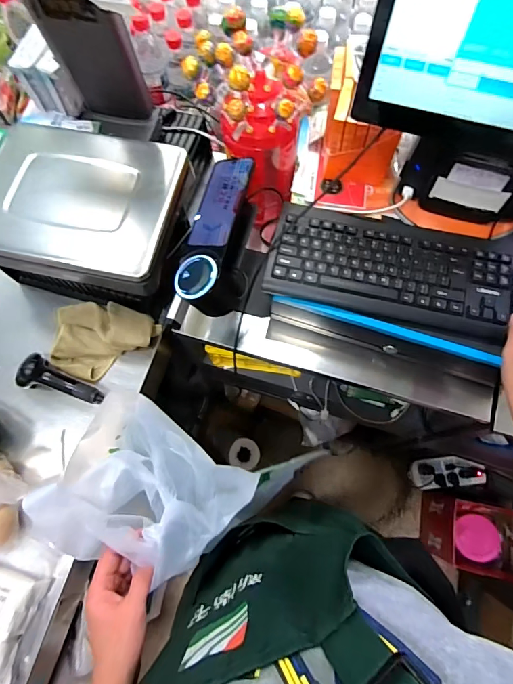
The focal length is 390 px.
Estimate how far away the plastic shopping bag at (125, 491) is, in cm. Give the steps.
Endpoints: (86, 431), (227, 527)
Real size ≈ 19.4 cm
Apparent size = √((227 − 86)² + (527 − 431)²) = 171 px
Depth = focal length × real size / apparent size = 390 × 19.4 / 171 = 44.2 cm
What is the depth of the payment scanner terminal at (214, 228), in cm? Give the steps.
Endpoints: (251, 159), (201, 312)
Real size ≈ 25.3 cm
Apparent size = √((251 − 201)² + (312 − 159)²) = 161 px
Depth = focal length × real size / apparent size = 390 × 25.3 / 161 = 61.3 cm
